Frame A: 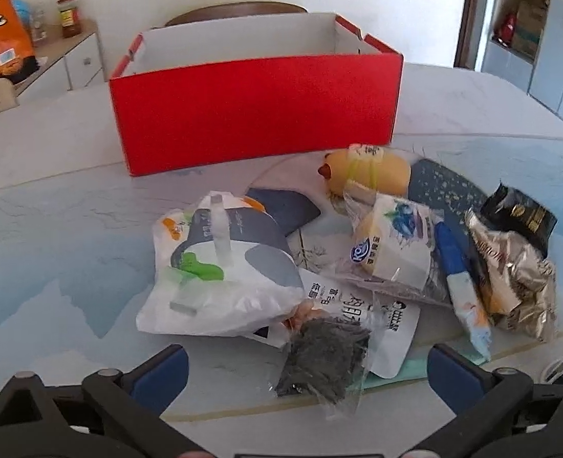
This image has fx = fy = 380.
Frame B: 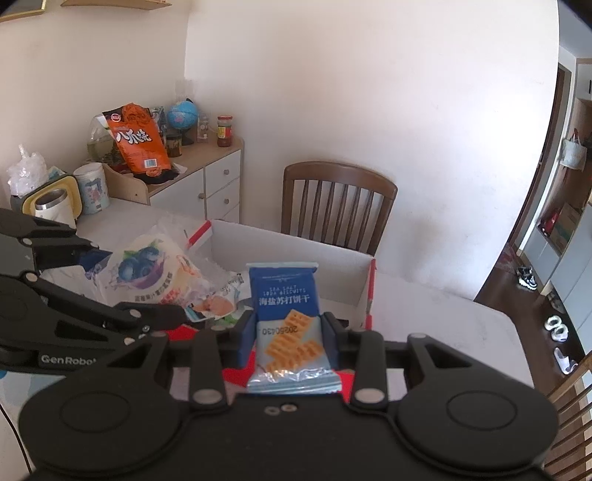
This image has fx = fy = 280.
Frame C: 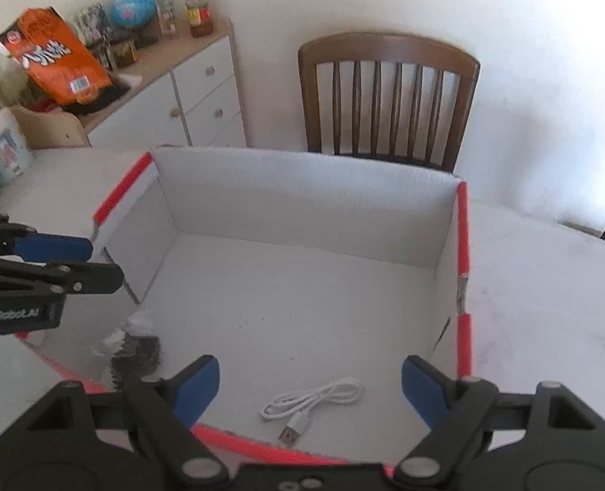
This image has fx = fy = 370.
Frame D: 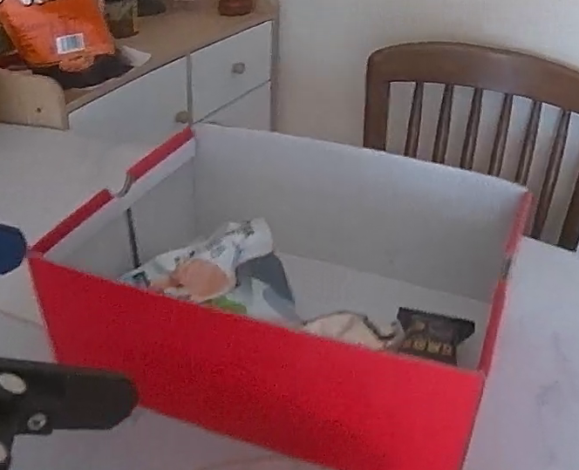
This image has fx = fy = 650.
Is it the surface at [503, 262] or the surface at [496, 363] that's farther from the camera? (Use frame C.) surface at [503, 262]
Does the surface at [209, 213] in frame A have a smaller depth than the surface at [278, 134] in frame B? Yes
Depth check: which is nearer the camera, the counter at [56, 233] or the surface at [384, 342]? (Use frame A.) surface at [384, 342]
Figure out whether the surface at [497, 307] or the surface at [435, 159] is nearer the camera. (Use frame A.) surface at [497, 307]
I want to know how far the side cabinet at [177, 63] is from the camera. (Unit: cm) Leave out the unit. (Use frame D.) 101.9
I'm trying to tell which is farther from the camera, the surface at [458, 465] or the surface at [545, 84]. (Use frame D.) surface at [545, 84]
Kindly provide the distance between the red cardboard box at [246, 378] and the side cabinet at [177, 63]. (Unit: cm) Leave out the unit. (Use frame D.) 77.9
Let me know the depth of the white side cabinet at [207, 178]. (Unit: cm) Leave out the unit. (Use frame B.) 95.8
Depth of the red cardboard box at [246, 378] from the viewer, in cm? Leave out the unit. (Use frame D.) 34.6
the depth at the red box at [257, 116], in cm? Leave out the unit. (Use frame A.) 36.6
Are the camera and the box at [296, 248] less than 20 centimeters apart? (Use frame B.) No
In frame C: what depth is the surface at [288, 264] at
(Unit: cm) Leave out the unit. 35.3
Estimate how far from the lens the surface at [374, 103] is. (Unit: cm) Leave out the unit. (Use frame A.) 38.5
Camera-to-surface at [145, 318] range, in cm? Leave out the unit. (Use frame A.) 20.1
